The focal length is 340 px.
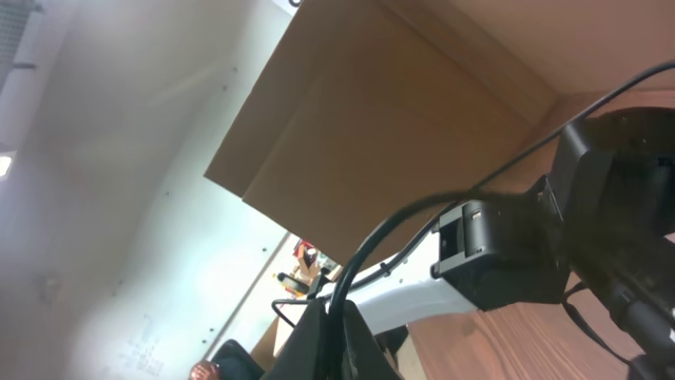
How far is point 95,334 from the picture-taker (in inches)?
109.99

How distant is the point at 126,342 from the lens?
9.278 feet

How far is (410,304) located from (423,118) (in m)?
0.788

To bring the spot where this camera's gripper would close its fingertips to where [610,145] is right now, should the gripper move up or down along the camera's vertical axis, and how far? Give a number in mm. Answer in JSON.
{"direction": "up", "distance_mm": 59}

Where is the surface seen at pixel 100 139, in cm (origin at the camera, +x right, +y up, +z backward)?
(-164.1, 34.7, -238.4)

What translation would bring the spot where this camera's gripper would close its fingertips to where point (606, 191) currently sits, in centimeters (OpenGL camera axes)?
(16.1, 3.3, -10.5)

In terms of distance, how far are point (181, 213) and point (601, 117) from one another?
2.699 meters

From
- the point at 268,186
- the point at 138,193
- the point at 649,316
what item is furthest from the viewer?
the point at 138,193

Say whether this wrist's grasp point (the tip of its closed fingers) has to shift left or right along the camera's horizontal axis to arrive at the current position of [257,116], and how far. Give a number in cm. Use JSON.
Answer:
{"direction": "left", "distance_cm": 22.6}

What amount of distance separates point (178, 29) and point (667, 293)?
260.1 centimetres

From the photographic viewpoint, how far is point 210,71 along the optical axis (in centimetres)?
229.2

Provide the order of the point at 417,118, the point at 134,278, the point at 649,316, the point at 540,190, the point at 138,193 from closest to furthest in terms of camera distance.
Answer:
the point at 649,316, the point at 540,190, the point at 417,118, the point at 138,193, the point at 134,278

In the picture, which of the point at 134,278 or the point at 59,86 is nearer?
the point at 59,86

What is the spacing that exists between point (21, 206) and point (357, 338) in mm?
3341

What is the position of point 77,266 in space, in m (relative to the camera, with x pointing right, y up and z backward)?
(-1.998, -0.602, -2.636)

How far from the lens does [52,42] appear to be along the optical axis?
6.936ft

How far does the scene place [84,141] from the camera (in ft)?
7.819

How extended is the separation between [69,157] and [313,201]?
2.278m

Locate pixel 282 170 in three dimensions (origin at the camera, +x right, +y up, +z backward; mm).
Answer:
(-160, 57, -1051)

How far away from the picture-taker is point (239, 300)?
2.761 m

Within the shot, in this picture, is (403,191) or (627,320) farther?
(403,191)

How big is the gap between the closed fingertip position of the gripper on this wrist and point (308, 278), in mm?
2395

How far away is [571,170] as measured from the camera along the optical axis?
20.7 cm

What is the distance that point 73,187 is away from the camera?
8.095 ft

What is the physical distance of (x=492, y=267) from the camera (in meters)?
0.229

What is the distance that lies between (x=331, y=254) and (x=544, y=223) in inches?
35.20
